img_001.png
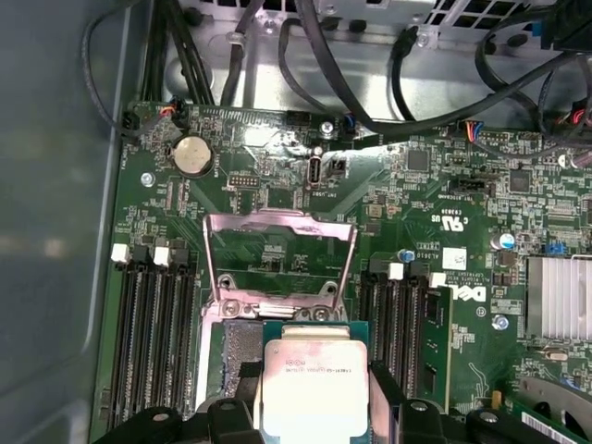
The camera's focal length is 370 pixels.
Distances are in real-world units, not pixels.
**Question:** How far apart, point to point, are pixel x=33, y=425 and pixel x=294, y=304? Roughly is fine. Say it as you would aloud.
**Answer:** twelve centimetres

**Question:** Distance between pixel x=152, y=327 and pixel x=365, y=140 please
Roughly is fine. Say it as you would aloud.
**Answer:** fifteen centimetres

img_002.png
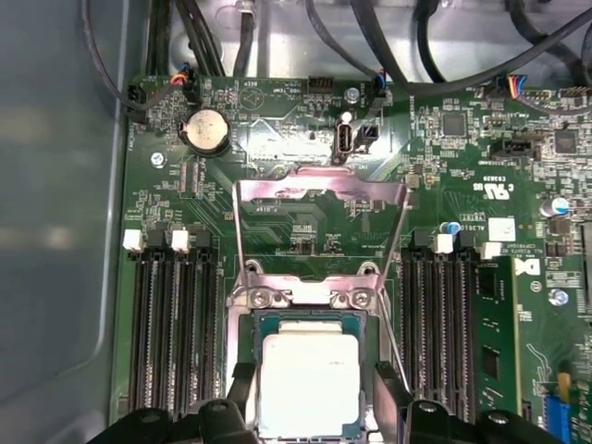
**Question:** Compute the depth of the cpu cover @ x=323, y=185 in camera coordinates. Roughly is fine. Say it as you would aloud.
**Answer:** twelve centimetres

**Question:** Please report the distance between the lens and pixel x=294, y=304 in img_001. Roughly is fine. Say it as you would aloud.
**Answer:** nineteen centimetres

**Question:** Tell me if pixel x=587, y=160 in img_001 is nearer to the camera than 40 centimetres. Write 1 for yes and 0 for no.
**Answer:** 1

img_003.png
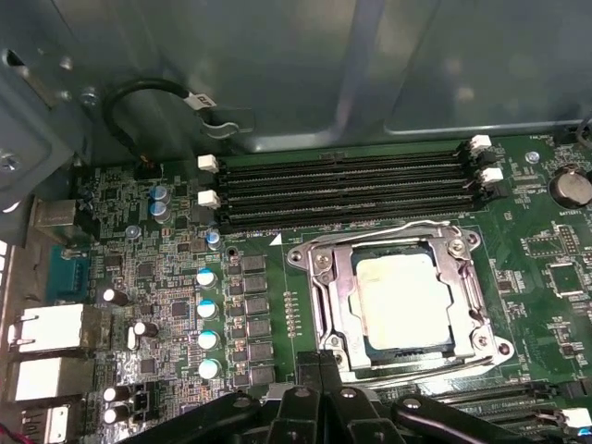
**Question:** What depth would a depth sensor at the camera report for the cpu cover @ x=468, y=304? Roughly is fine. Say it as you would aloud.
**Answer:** eighteen centimetres

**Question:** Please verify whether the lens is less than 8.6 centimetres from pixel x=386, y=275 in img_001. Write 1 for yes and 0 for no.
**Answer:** 0

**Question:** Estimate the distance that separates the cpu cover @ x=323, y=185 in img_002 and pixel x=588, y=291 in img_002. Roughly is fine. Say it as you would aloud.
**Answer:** fifteen centimetres

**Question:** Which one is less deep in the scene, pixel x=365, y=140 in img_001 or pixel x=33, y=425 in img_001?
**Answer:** pixel x=33, y=425 in img_001

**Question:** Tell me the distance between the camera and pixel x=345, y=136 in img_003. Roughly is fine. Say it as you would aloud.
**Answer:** twenty-one centimetres

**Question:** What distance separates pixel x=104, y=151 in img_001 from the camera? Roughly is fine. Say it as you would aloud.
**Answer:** nineteen centimetres

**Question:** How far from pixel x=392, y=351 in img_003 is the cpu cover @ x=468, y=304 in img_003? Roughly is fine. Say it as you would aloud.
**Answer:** four centimetres

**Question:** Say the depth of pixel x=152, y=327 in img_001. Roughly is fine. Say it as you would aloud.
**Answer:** nineteen centimetres

